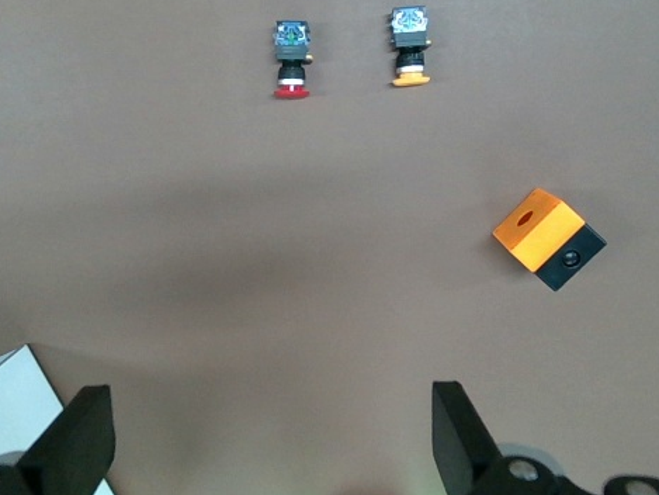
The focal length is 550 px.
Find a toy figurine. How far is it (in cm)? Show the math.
Pixel: (294, 34)
Endpoints: (292, 20), (292, 97)
Apparent size = 97 - 20 = 77 px
Real size ≈ 8.0 cm
Distance from the camera = focal length * real size / apparent size = 550 * 8.0 / 77 = 57.1 cm
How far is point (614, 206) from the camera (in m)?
0.60
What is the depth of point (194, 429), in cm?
70.1
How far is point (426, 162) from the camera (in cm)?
60.8
